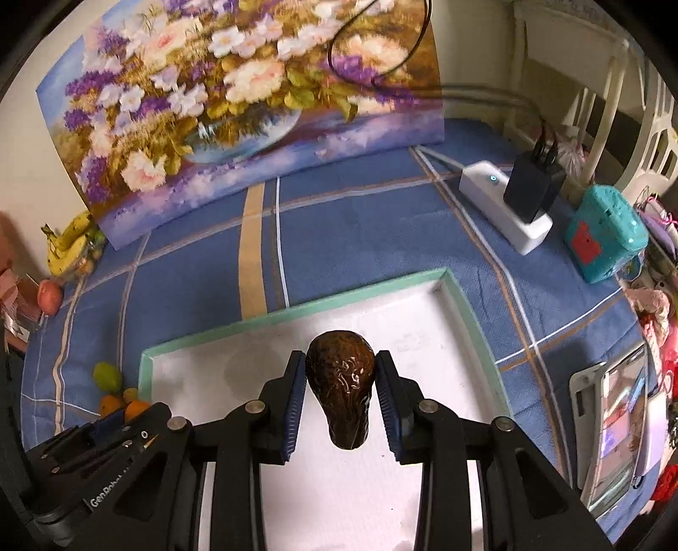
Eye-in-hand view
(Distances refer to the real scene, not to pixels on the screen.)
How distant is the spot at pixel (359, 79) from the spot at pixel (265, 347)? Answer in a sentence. Measured in 3D, the distance from the spot at pixel (265, 347) to the spot at pixel (359, 79) is 32.6 centimetres.
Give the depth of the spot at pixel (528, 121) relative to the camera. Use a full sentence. The distance from the camera to the spot at pixel (528, 121) comes out to 31.1 centimetres.
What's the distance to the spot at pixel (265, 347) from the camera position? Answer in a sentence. From the lens, the spot at pixel (265, 347) is about 21.3 centimetres away.
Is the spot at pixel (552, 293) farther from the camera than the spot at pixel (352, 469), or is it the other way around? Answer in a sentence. Of the spot at pixel (552, 293) and the spot at pixel (352, 469), the one farther from the camera is the spot at pixel (552, 293).
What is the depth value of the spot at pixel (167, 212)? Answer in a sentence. From the look of it, the spot at pixel (167, 212) is 32.9 centimetres from the camera.
